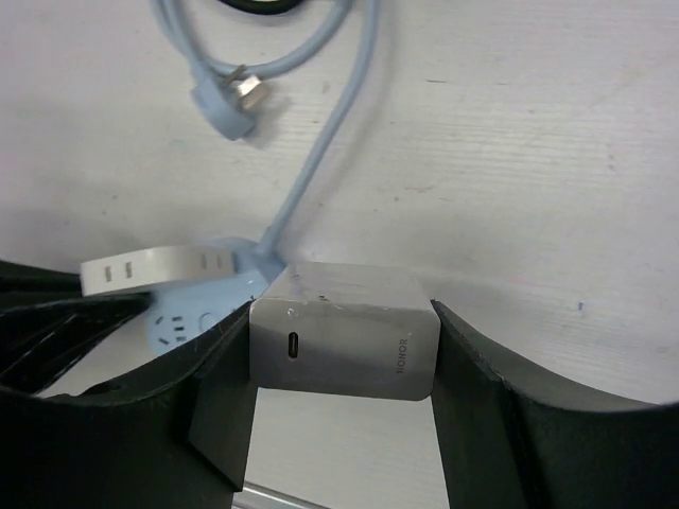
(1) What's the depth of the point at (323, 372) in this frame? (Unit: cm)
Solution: 12.2
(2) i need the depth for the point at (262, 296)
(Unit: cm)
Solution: 12.3
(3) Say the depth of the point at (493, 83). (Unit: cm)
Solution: 21.5
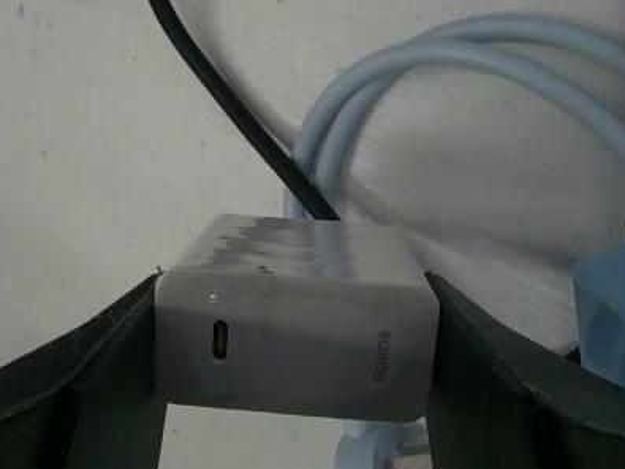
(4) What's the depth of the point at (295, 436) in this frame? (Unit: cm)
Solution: 26.1
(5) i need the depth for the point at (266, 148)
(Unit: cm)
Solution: 21.1
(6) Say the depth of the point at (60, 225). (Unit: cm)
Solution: 29.5
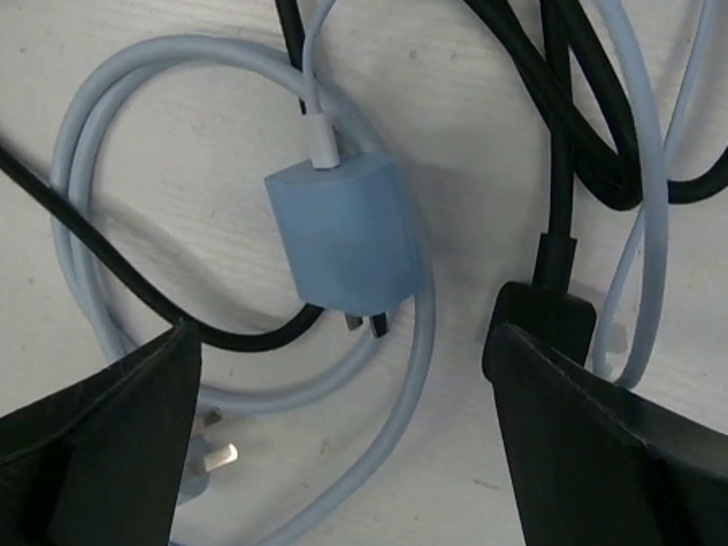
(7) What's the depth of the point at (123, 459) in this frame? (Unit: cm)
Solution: 9.8
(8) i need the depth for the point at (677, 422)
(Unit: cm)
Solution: 9.0
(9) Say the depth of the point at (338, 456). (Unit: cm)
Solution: 25.1
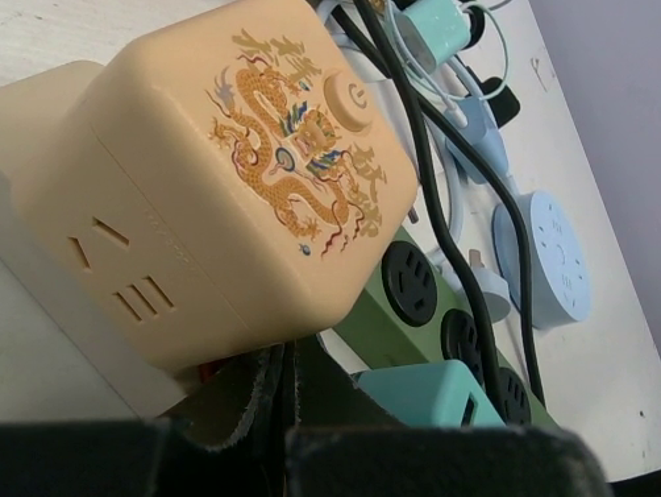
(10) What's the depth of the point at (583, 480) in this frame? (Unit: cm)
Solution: 3.2
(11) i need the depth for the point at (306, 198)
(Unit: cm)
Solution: 9.5
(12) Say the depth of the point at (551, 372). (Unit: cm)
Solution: 37.9
